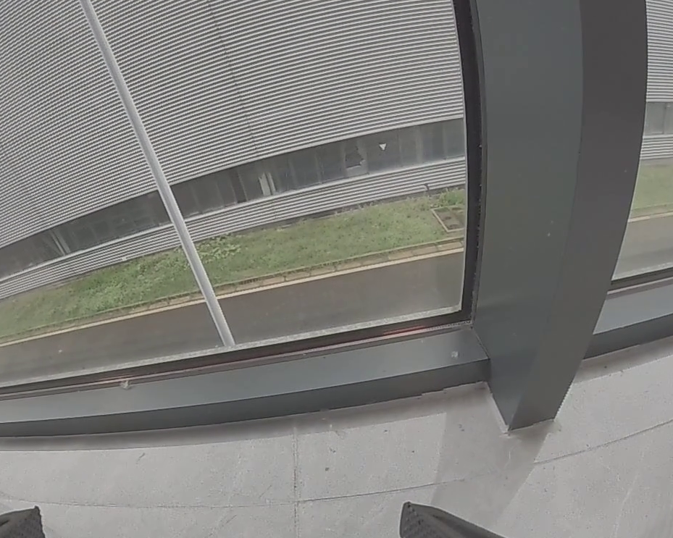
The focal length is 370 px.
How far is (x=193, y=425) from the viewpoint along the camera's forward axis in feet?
1.553

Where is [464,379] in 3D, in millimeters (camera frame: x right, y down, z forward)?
(168, 135, 482)

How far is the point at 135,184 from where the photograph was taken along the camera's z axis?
380 millimetres

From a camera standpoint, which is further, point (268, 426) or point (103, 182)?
point (268, 426)

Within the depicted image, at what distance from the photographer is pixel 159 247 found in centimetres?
42.4

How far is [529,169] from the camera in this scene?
0.326 metres

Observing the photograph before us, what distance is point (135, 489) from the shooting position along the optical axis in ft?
1.288

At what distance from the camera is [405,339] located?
51.5 centimetres

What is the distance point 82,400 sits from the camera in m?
0.474

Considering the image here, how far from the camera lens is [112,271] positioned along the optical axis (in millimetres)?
428

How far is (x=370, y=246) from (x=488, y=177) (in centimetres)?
15.4

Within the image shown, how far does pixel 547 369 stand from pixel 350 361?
234mm

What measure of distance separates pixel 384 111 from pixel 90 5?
1.012ft

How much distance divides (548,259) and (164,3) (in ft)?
1.343

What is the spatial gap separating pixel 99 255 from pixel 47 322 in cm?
16.7

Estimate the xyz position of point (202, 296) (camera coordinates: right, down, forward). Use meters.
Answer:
(-0.173, 0.034, 0.470)

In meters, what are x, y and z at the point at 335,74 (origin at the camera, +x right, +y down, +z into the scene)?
(0.007, -0.191, 0.365)

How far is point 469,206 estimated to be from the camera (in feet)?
1.480

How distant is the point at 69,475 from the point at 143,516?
6.37 inches

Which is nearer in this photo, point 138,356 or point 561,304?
point 561,304
